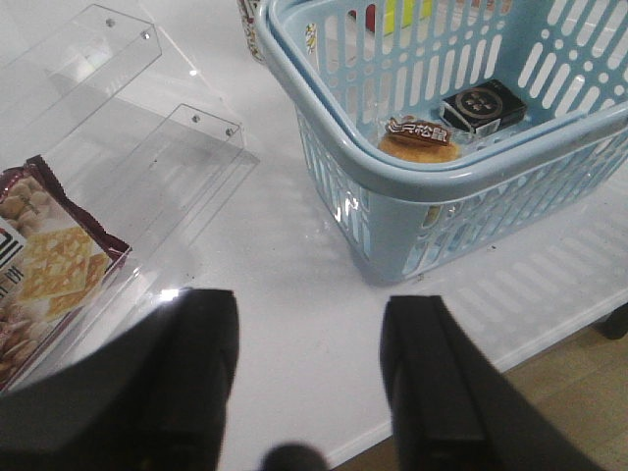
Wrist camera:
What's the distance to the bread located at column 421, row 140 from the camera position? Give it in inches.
Close to 17.5 inches.
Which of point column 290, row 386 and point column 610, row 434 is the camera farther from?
That would be point column 610, row 434.
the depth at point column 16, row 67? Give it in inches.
About 24.8 inches.
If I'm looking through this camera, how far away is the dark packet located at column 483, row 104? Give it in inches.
Its depth is about 20.0 inches.
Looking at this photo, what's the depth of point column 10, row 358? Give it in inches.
Depth: 14.2 inches.
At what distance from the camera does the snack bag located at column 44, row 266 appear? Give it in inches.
It's about 14.6 inches away.
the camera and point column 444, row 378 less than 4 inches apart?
Yes.
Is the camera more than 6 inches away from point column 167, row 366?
No.
